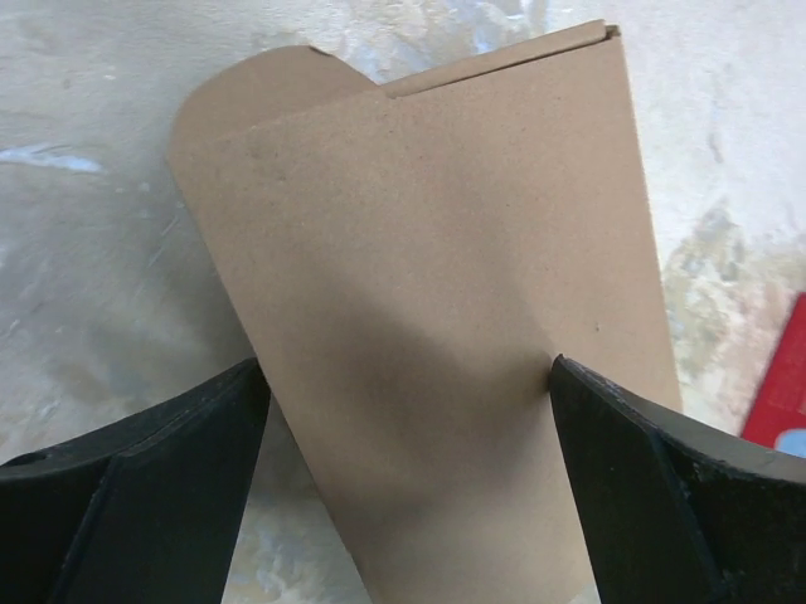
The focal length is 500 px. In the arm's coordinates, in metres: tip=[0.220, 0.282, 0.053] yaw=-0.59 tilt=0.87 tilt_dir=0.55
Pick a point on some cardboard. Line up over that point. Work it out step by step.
Cardboard: at (421, 229)
Spot straight below the gripper: (408, 369)
Error right in the image ≈ -0.006 m, ignoring height (the point only appears right of the landing spot because of the viewpoint)
Error up in the image ≈ 0.041 m
Image right, in the arm's axes = (cos(yaw), sin(yaw)) = (cos(-0.59), sin(-0.59)) = (0.831, -0.556)
Image up, in the arm's axes = (-sin(yaw), cos(yaw)) = (0.556, 0.831)
Move = error right × image right + error up × image up = -0.006 × (0.831, -0.556) + 0.041 × (0.556, 0.831) = (0.018, 0.037) m
Goal = tip + move = (0.220, 0.282) + (0.018, 0.037) = (0.238, 0.319) m
Length of the move = √(0.018² + 0.037²) = 0.041 m
Lined up to begin with (within 0.02 m)? 0.041 ≥ 0.02, so no
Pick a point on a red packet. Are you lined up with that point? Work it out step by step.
Red packet: at (776, 420)
Spot straight below the gripper: (408, 369)
Error right in the image ≈ 0.260 m
Error up in the image ≈ -0.064 m
Image right, in the arm's axes = (cos(yaw), sin(yaw)) = (cos(-0.59), sin(-0.59)) = (0.831, -0.556)
Image up, in the arm's axes = (-sin(yaw), cos(yaw)) = (0.556, 0.831)
Move = error right × image right + error up × image up = 0.260 × (0.831, -0.556) + (-0.064) × (0.556, 0.831) = (0.180, -0.198) m
Goal = tip + move = (0.220, 0.282) + (0.180, -0.198) = (0.400, 0.084) m
Length of the move = √(0.180² + (-0.198)²) = 0.268 m
Lined up (within 0.02 m)? 0.268 ≥ 0.02, so no
